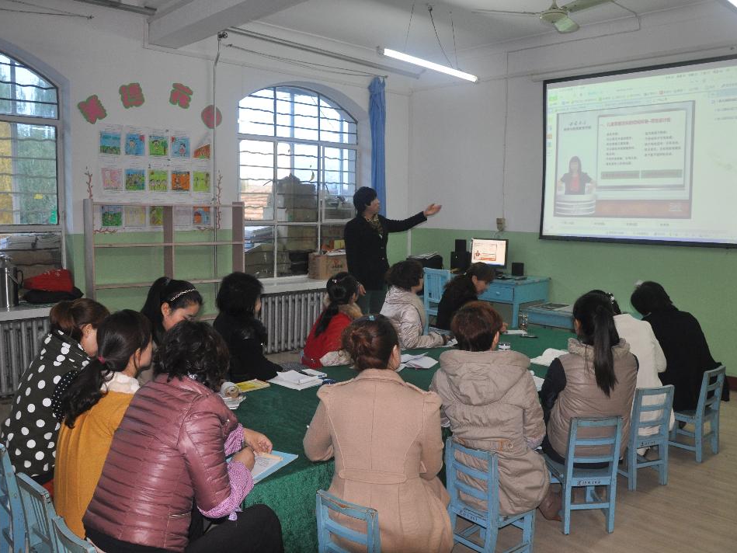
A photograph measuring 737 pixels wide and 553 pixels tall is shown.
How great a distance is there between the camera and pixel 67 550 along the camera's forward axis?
1678mm

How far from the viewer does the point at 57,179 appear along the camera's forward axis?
5.48 m

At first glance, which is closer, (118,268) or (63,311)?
(63,311)

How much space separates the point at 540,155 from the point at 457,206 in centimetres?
127

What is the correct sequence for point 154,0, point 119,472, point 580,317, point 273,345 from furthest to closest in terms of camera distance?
1. point 273,345
2. point 154,0
3. point 580,317
4. point 119,472

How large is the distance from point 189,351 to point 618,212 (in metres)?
5.18

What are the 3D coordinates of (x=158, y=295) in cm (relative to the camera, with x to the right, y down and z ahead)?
(-112, 10, 337)

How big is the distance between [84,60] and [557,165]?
4.56 meters

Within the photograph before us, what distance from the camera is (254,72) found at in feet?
21.1

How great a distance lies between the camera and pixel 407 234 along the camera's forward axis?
8.12 meters

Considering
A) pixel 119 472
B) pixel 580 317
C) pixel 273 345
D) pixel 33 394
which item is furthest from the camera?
pixel 273 345

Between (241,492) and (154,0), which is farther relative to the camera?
(154,0)

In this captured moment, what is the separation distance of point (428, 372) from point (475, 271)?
4.42 ft

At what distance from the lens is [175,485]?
5.86 ft

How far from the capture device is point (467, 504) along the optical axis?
8.42 feet

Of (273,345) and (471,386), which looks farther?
(273,345)

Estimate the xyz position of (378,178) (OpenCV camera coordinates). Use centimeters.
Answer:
(12, -119, 759)

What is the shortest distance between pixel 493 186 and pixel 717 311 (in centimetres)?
271

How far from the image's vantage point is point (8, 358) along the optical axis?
5.03 meters

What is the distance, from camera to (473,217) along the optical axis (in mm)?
7396

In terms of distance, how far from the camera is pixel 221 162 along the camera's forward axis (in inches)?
247

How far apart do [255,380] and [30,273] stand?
324cm

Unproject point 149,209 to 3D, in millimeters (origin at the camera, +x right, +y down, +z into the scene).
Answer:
(-2023, -621, 5828)
